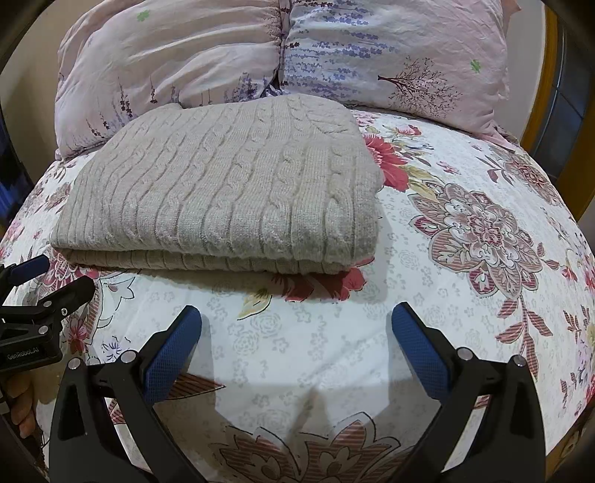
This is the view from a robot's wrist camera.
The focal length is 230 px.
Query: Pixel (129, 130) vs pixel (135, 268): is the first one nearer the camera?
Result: no
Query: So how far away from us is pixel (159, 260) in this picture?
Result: approx. 4.6 inches
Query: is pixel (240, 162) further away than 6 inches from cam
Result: no
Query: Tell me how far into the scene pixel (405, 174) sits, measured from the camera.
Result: approx. 7.4 inches
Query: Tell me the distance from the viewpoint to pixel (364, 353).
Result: approx. 3.6 inches
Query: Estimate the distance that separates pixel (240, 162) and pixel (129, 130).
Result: approx. 6.0 inches
